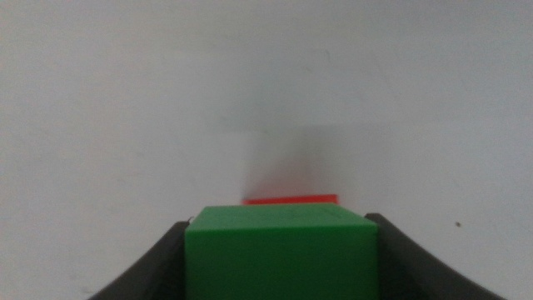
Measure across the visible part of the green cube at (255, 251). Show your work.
True size ~ 5.2 cm
Edges: (185, 251), (376, 251)
Size in pixels = 376 - 185 = 191 px
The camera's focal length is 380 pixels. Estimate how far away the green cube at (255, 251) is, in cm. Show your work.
Depth = focal length * true size / size in pixels = 380 * 5.2 / 191 = 10.3 cm
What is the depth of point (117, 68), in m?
0.244
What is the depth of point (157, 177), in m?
0.238
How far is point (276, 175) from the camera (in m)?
0.249
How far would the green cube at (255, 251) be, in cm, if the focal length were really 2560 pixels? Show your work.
Depth = focal length * true size / size in pixels = 2560 * 5.2 / 191 = 69.7 cm
